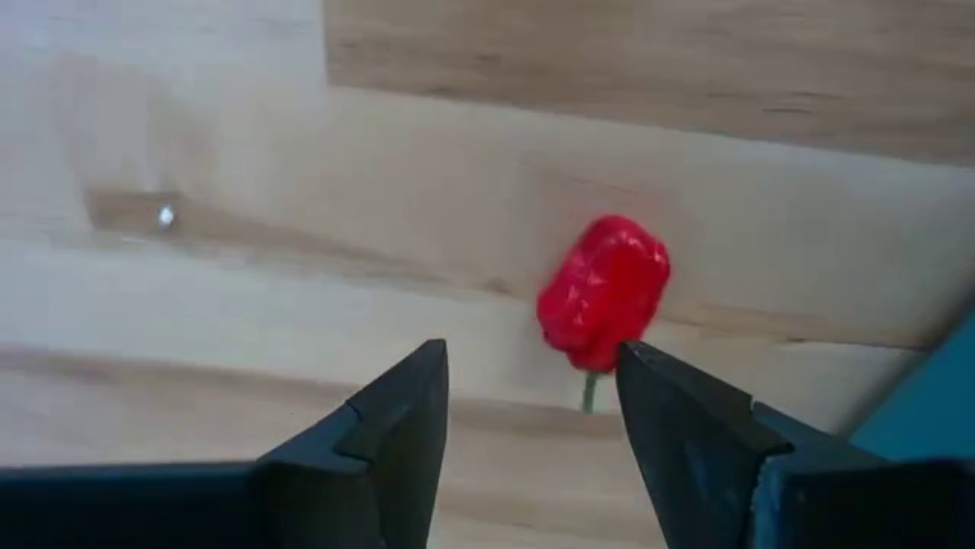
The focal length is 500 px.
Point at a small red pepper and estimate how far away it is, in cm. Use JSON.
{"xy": [600, 295], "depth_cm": 12.1}
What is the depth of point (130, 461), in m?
0.173
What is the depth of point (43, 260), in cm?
13.1
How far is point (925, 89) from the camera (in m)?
0.104
